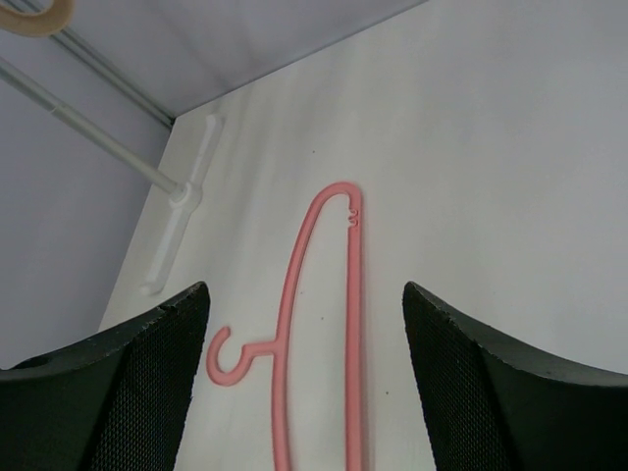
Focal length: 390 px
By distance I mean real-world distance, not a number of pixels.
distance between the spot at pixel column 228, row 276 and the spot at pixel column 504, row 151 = 38.9 cm
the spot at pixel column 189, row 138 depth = 82.5 cm
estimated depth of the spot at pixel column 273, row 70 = 77.1 cm
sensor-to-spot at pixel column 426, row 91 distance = 50.3 cm
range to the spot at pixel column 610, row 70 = 37.7 cm
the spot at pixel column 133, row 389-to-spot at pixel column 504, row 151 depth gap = 31.7 cm
